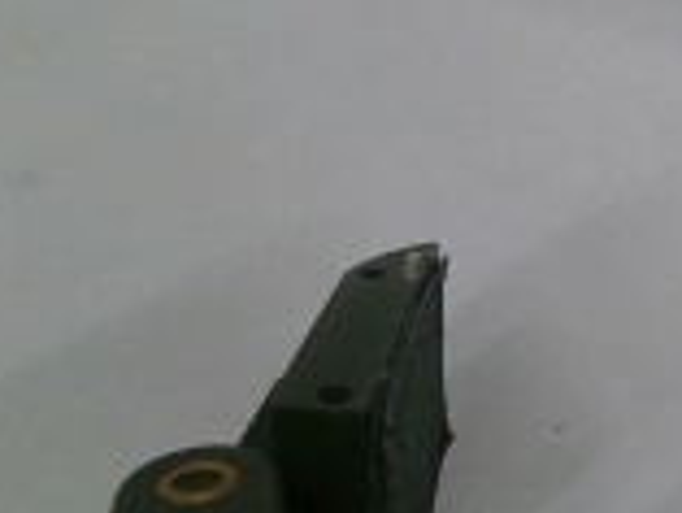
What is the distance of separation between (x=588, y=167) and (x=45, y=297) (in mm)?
79

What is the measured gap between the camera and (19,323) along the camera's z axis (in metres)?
0.133

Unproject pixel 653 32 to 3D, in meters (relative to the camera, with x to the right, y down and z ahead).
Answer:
(0.052, -0.038, 0.153)

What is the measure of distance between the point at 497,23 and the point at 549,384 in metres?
0.061

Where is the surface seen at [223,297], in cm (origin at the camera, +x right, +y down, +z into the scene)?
(-1.5, 0.6, 13.5)

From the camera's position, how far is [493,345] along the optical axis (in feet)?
0.432

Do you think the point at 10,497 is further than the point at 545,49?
No

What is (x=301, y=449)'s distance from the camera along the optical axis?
74mm

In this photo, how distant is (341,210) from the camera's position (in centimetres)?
14.0

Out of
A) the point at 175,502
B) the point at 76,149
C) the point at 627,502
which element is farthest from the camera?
the point at 76,149

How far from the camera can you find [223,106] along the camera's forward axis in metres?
0.147

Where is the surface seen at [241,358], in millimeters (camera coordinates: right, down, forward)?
(-13, 14, 131)

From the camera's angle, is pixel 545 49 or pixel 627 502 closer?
pixel 627 502

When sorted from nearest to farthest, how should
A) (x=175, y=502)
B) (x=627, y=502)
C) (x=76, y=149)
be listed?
1. (x=175, y=502)
2. (x=627, y=502)
3. (x=76, y=149)

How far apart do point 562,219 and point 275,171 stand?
0.043 m

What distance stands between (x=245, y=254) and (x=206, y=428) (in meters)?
0.025

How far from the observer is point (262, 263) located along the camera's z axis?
13.7 centimetres

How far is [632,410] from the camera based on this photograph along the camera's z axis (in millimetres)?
128

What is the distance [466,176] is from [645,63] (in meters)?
0.038

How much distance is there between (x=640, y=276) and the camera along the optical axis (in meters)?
0.136

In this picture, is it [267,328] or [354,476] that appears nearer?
[354,476]

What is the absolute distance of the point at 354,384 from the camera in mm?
76

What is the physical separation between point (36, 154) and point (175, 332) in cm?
3.3
